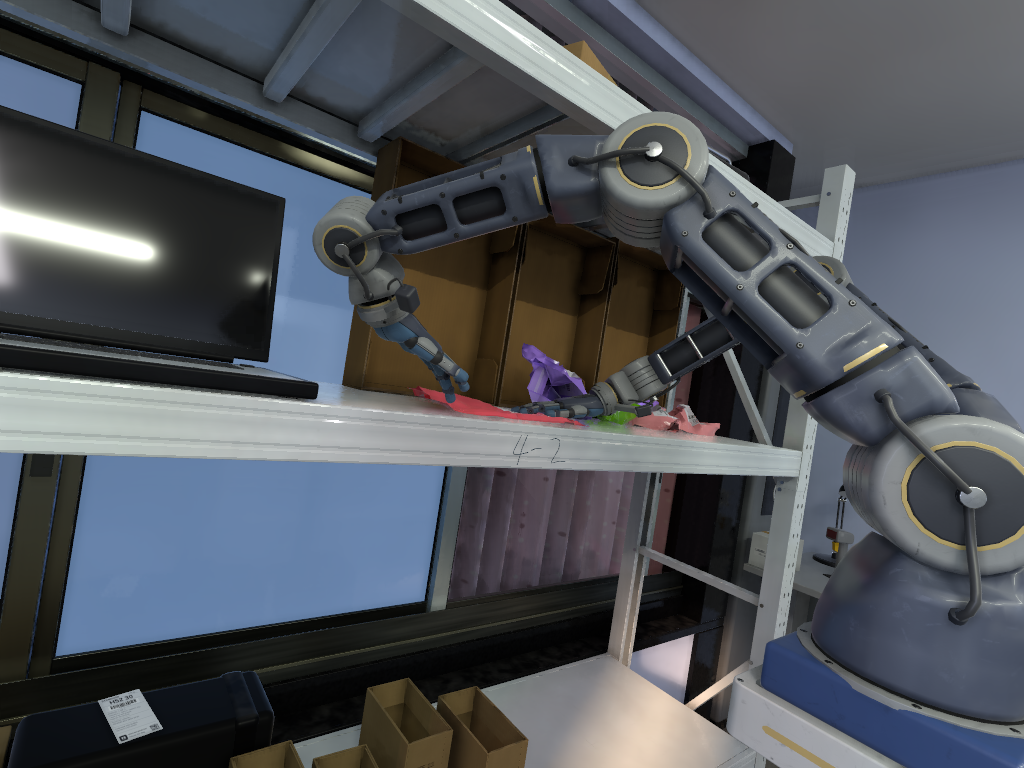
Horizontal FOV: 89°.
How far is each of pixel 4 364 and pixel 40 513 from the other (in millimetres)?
689

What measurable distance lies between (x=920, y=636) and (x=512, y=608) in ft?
4.424

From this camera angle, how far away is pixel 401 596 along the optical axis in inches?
54.81

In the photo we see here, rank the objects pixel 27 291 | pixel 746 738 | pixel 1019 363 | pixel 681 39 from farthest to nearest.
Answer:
pixel 1019 363 → pixel 681 39 → pixel 27 291 → pixel 746 738

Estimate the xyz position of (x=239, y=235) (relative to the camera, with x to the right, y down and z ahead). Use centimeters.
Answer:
(-39.0, -21.3, 74.9)

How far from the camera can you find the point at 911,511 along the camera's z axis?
15.07 inches

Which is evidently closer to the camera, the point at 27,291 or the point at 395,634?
the point at 27,291

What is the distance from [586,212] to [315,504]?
990mm

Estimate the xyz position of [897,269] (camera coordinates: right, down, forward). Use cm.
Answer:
(170.8, -50.7, 231.8)

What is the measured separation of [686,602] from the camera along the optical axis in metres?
2.109

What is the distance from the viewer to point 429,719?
3.403 ft

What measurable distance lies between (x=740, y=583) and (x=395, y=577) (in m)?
1.510

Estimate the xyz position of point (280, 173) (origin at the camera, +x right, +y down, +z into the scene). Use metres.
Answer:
(-0.495, -0.450, 1.119)

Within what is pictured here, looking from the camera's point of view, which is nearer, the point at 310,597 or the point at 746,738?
the point at 746,738

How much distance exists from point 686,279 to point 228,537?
1075mm

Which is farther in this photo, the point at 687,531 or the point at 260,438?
the point at 687,531

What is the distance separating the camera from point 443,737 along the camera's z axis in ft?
3.187

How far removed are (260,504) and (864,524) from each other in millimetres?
2419

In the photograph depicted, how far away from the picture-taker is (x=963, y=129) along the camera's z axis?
75.33 inches

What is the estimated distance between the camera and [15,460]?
89.1 cm

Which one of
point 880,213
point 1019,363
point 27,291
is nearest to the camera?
point 27,291

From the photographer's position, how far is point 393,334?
62.7cm

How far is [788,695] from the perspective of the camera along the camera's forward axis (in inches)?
16.45
